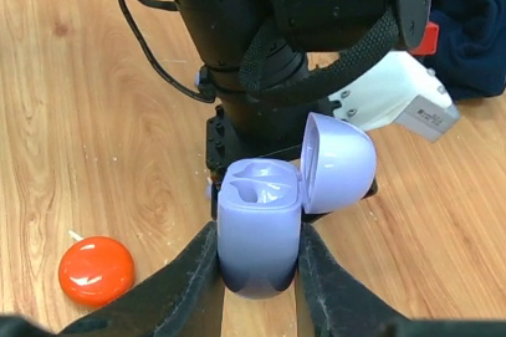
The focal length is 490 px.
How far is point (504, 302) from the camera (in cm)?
44.4
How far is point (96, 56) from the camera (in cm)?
43.7
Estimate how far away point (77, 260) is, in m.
0.324
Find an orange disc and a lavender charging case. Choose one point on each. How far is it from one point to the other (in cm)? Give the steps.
Orange disc: at (96, 267), depth: about 32.5 cm
Lavender charging case: at (265, 197), depth: about 11.6 cm
Difference in the image plane: about 13.5 cm
Depth difference = 32.5 - 11.6 = 20.9 cm
Distance = sqrt(difference in the image plane^2 + depth difference^2) = sqrt(13.5^2 + 20.9^2) = 24.9 cm
